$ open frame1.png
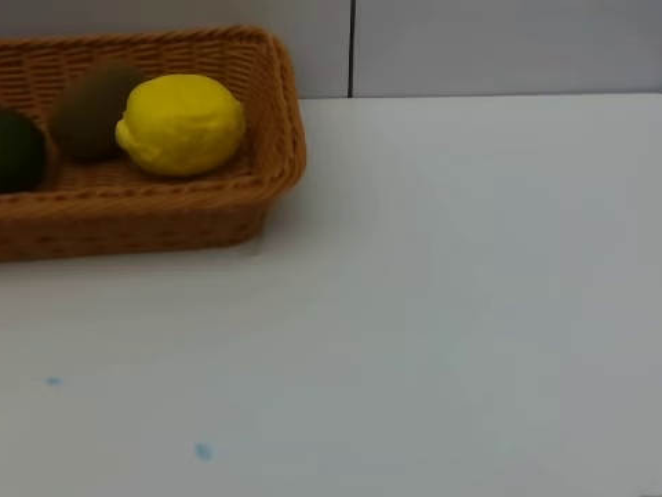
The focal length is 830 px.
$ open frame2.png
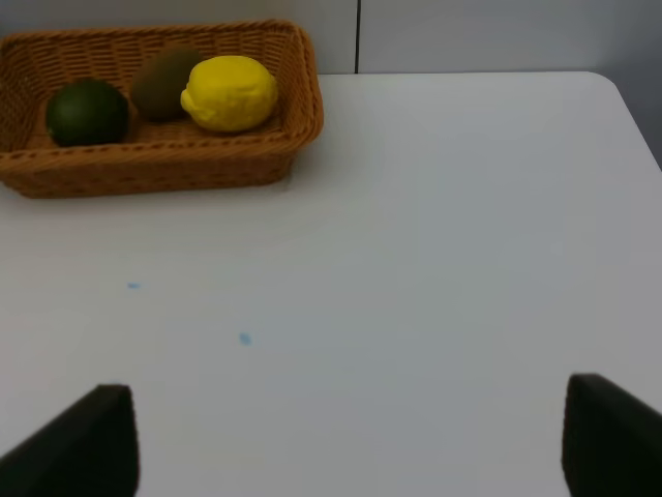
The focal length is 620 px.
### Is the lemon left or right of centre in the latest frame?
Left

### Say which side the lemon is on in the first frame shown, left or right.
Left

